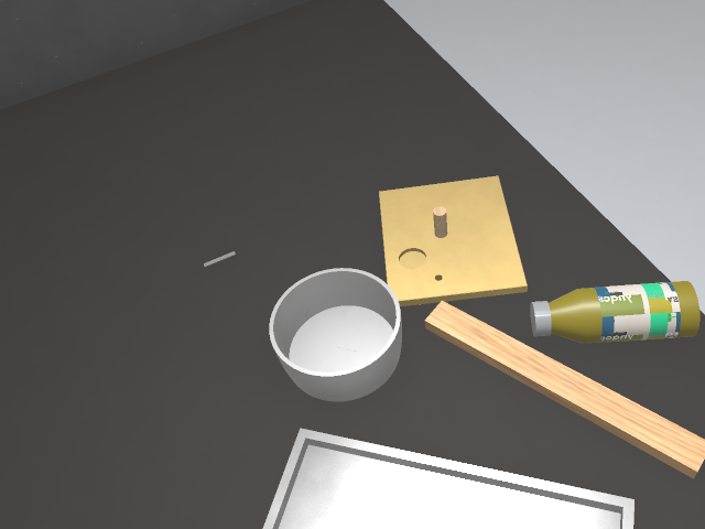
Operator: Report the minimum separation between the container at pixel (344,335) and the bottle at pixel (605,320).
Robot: 113 millimeters
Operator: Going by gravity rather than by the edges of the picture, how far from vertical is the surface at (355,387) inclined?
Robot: 5 degrees
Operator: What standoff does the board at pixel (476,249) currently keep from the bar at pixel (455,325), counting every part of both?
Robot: 8 millimeters
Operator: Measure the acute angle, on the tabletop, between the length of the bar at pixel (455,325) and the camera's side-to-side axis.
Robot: 40 degrees
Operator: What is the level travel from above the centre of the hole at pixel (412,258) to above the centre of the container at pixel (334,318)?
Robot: 119 millimeters
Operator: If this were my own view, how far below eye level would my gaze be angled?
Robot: 48 degrees
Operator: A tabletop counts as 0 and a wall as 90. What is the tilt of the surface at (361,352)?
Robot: 0 degrees
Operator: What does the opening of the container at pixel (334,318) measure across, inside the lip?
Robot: 108 millimeters
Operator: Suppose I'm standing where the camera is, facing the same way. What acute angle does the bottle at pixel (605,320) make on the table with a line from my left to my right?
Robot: 1 degree
